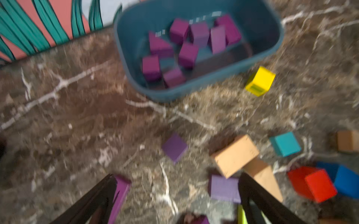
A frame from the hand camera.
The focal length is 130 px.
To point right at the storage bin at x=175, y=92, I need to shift 0.2 cm to the left and 3.0 cm up.
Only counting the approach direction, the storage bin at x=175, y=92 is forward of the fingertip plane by 9.6 cm.
